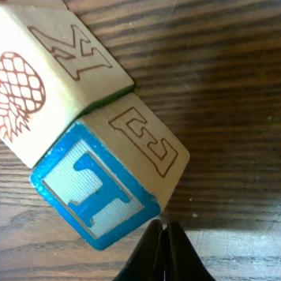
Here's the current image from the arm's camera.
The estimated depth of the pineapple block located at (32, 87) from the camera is 3 inches.
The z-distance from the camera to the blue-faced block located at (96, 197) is 3 inches.
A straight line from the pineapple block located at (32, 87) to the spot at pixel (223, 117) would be 2 inches long.
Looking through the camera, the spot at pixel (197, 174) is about 3 inches away.
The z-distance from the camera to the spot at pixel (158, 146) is 3 inches.
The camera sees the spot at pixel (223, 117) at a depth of 3 inches.
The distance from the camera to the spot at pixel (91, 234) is 3 inches.
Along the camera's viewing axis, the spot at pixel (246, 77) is 3 inches out.
